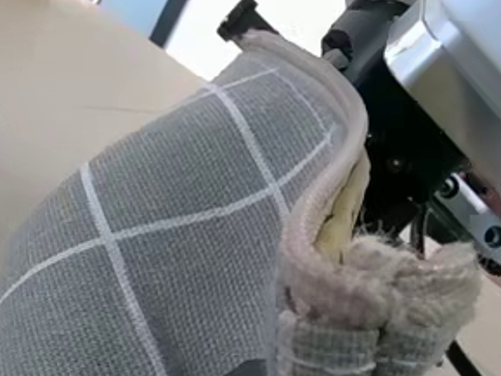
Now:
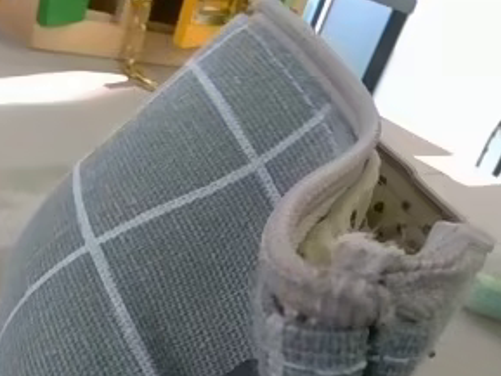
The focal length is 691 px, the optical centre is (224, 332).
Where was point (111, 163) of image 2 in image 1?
moved
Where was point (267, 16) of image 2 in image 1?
moved
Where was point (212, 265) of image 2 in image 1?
moved
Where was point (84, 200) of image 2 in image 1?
moved
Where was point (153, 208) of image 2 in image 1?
moved
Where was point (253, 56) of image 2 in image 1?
moved
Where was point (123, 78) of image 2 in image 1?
out of view
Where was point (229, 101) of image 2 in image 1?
moved
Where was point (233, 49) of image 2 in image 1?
moved
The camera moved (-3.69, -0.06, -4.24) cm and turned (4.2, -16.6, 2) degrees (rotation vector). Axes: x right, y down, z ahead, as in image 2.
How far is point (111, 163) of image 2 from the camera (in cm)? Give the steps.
Match in image 1: it moved, so can't triangulate
Depth by eye ≈ 13.1 cm
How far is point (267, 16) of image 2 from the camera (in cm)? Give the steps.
Match in image 1: it moved, so can't triangulate
Depth by eye ≈ 13.8 cm
